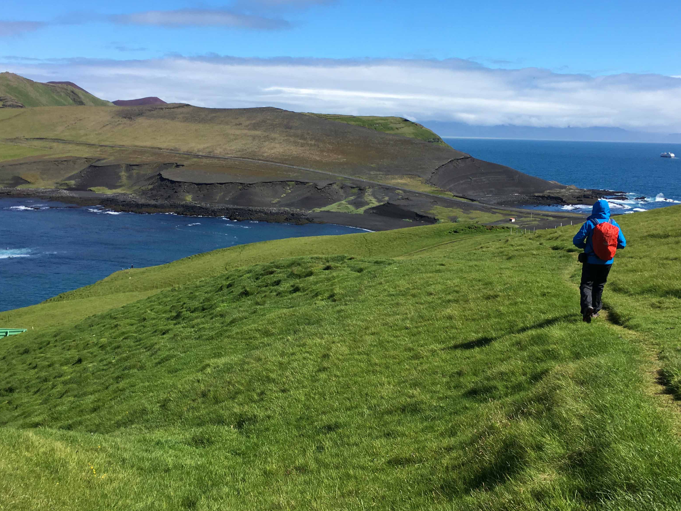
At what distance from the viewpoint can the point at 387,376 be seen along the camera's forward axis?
15.7 m

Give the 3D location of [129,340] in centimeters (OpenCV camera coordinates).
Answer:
(-1148, 465, 2878)

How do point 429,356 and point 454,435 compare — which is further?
point 429,356

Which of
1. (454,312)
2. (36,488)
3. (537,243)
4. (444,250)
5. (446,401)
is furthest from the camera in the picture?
(444,250)

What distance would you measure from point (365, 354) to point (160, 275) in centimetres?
4384

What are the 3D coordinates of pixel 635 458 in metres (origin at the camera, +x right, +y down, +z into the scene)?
(3.99, 2.75, 6.97)

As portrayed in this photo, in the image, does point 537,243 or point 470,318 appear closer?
point 470,318

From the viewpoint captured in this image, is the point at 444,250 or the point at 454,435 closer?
the point at 454,435

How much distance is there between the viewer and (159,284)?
52841mm

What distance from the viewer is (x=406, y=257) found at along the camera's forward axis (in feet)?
148

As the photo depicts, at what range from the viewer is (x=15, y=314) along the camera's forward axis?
52176mm

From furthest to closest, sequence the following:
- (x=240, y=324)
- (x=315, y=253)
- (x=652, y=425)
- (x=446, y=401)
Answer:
1. (x=315, y=253)
2. (x=240, y=324)
3. (x=446, y=401)
4. (x=652, y=425)

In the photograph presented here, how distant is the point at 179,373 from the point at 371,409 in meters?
10.3

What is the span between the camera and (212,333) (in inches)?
1016

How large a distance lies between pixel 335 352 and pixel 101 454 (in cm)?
824

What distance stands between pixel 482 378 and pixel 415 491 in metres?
5.10

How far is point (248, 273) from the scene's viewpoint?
36240mm

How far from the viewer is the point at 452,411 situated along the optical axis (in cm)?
1212

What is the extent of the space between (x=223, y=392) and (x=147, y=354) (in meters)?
9.72

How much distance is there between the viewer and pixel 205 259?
61.5 meters

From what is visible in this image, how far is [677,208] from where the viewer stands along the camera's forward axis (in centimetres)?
4091

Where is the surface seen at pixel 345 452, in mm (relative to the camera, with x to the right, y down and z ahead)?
(112, 4342, 11549)

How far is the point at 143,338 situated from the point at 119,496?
19.1m
